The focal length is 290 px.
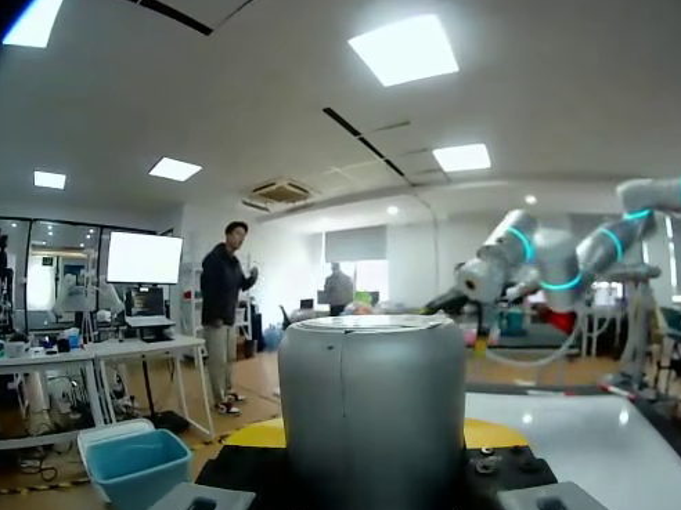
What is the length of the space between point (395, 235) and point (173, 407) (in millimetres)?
4417

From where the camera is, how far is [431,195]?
4179 mm

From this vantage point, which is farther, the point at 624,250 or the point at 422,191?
the point at 422,191

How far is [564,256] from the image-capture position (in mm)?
470

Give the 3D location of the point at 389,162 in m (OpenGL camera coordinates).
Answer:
(0.573, 1.157, -3.468)

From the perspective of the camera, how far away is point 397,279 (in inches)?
203.02

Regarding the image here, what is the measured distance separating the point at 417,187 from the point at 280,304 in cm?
333.9

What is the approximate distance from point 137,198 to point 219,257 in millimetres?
2988

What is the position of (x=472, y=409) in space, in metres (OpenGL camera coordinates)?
(0.290, -0.343, -0.539)

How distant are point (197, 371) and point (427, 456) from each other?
4122 mm

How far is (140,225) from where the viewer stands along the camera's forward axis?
4624mm

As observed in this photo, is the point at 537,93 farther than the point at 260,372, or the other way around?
the point at 260,372

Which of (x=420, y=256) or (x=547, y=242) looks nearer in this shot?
(x=547, y=242)

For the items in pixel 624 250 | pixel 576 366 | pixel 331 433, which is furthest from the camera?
pixel 576 366

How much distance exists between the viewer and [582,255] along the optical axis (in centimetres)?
51.7

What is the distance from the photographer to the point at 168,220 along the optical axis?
4.689 m

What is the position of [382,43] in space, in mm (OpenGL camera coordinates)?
(205, 1377, -1513)

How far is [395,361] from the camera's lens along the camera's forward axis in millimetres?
62

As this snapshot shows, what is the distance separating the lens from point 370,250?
548.6cm

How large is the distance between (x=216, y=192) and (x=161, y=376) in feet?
9.070

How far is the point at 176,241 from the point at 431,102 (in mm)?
2339

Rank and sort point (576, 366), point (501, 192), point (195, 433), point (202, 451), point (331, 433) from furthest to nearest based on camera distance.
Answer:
point (501, 192) > point (576, 366) > point (195, 433) > point (202, 451) > point (331, 433)

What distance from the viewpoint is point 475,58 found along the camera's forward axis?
1.576 m
